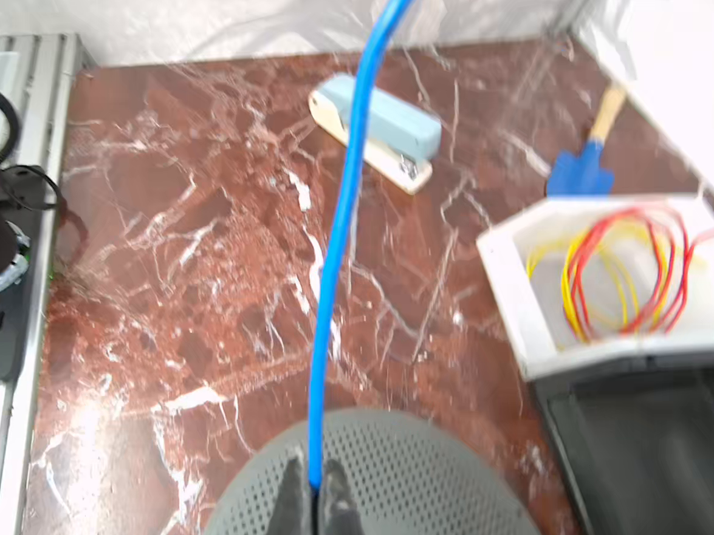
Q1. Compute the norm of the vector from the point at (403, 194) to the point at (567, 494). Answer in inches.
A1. 10.7 inches

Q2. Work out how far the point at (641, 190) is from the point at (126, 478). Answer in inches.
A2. 22.6 inches

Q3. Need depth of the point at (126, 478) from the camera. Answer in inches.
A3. 10.8 inches

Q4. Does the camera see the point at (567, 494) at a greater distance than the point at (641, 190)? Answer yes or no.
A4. no

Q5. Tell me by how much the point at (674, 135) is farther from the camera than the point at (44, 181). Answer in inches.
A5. 8.3 inches

